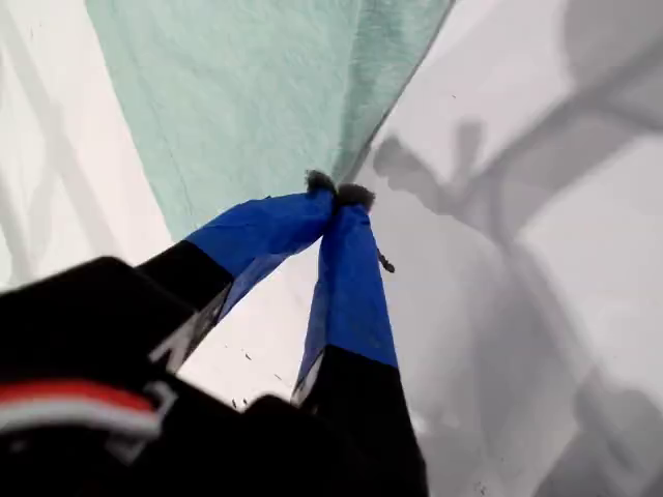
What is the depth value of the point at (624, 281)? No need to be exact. 15 centimeters
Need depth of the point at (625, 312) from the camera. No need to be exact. 15 centimeters
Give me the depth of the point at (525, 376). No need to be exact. 17 centimeters
